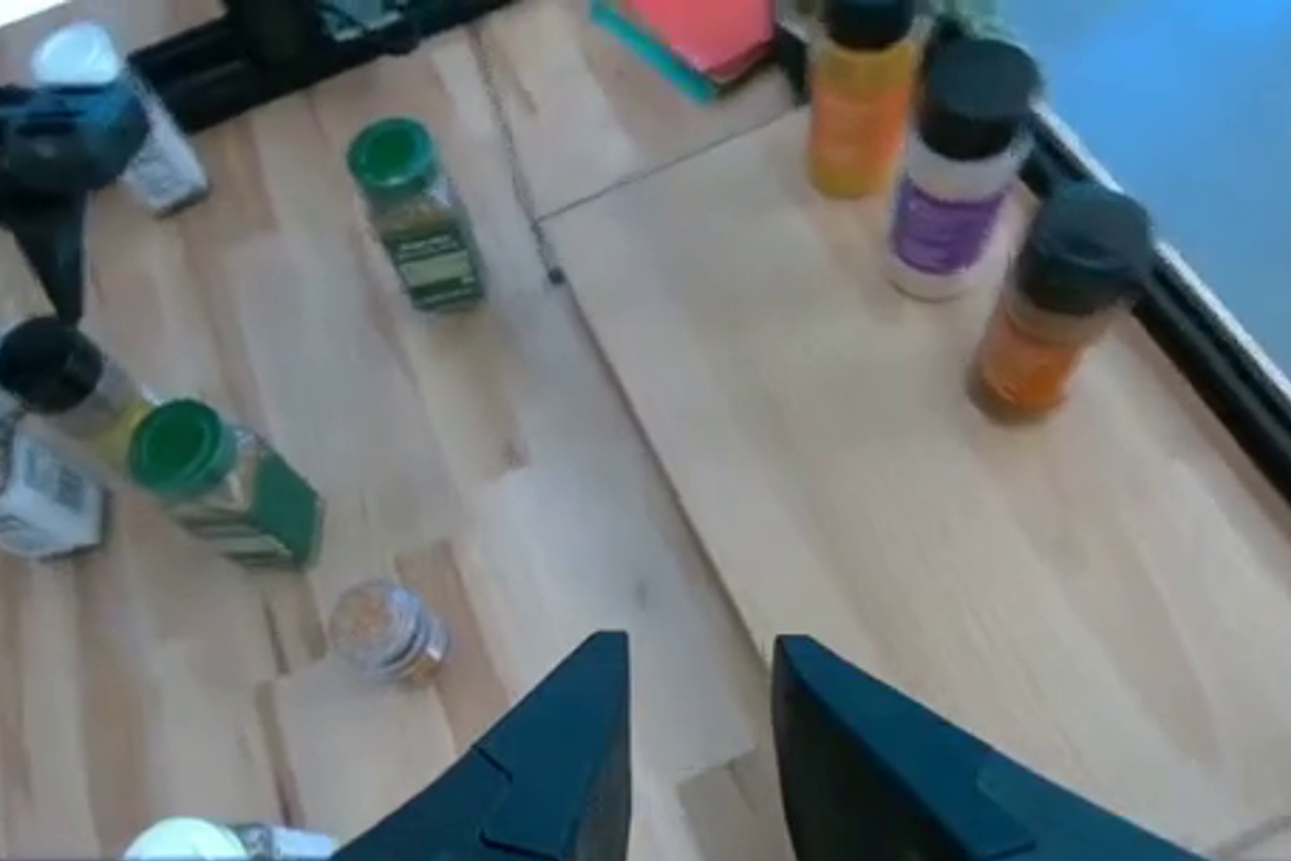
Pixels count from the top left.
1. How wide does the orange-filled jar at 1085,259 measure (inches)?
1.6 inches
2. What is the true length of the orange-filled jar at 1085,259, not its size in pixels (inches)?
Roughly 4.0 inches.
